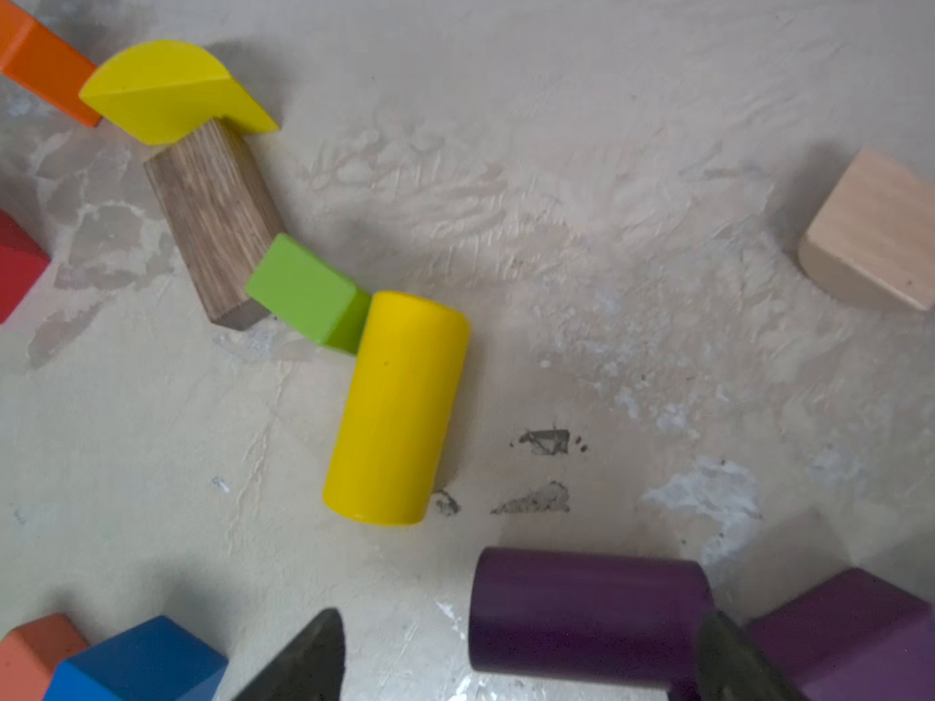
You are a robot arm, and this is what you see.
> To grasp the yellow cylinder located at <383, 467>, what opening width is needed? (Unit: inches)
1.1
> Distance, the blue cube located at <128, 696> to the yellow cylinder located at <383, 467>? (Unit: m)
0.092
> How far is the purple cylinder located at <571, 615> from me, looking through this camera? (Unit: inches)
4.5
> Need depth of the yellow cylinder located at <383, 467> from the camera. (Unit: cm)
12.3
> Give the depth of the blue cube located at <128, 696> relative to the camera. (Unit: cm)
12.4
